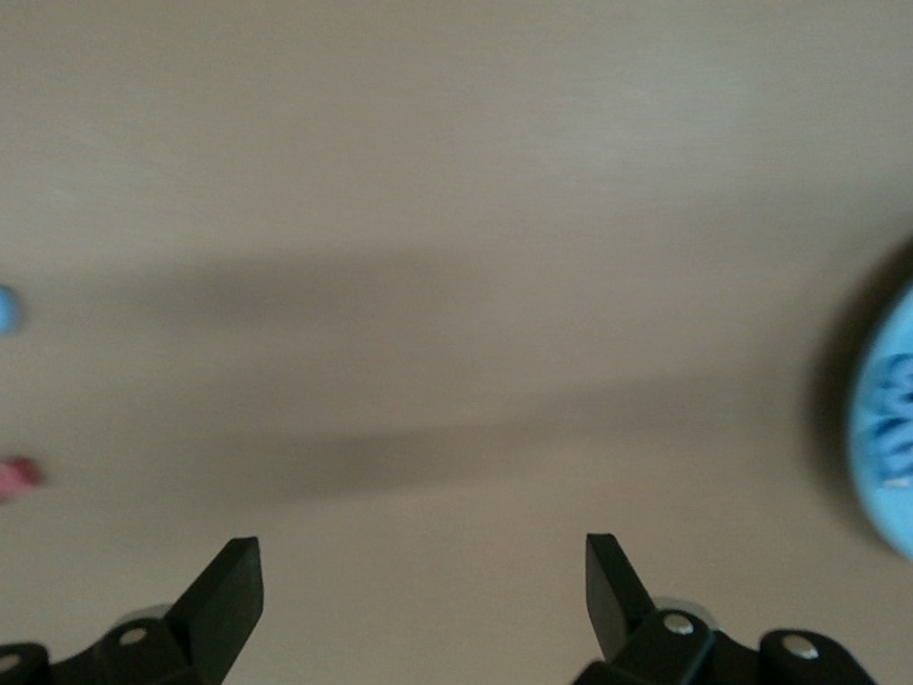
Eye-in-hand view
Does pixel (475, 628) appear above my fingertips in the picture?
No.
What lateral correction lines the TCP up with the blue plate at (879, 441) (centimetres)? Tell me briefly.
That's 21.8cm right.
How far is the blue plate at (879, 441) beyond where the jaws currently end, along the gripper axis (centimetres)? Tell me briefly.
10.3cm forward.
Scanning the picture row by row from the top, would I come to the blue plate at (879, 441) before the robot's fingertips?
Yes.
